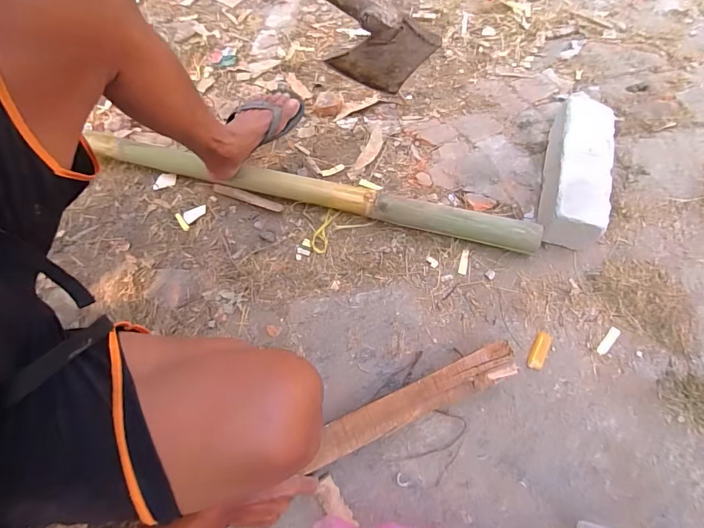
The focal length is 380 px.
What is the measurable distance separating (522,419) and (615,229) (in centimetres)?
45.4

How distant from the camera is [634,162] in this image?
881 millimetres

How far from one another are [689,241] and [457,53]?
0.764 meters

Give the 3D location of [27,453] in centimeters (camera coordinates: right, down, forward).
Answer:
(-29.7, 17.3, 35.0)

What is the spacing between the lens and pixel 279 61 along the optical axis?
1136 millimetres

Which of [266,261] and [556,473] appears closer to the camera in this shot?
[556,473]

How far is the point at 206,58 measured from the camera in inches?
45.91

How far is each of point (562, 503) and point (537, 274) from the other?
1.286ft

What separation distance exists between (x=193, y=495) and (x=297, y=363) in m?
0.143

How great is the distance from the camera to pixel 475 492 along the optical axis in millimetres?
610

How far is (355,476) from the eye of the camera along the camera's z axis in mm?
627

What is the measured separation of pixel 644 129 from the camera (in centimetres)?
92.0

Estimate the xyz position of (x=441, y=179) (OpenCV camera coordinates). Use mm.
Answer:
(206, -196, 884)

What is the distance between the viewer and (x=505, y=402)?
0.664m

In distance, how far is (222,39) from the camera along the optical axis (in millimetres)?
1207

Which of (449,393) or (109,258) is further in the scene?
(109,258)

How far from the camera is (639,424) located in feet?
2.104

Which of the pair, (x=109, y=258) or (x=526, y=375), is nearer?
(x=526, y=375)

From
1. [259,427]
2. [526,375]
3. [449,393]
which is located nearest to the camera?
[259,427]

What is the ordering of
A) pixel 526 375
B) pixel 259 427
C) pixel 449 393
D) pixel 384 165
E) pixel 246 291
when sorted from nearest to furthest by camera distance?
1. pixel 259 427
2. pixel 449 393
3. pixel 526 375
4. pixel 246 291
5. pixel 384 165

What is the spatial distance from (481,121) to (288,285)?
0.639 metres

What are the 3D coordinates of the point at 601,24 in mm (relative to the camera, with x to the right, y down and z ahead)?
(741, -711, 1137)

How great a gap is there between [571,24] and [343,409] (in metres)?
1.266
